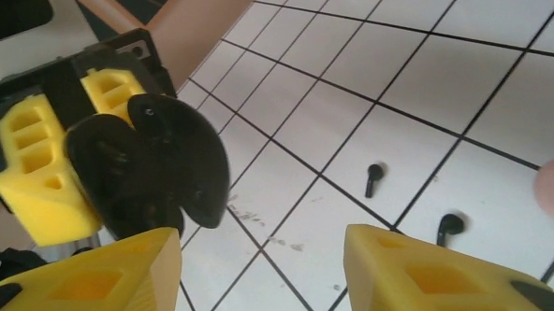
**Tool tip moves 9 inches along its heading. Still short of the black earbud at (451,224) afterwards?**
no

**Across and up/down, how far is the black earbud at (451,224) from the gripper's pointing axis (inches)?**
5.9 inches right, 5.2 inches down

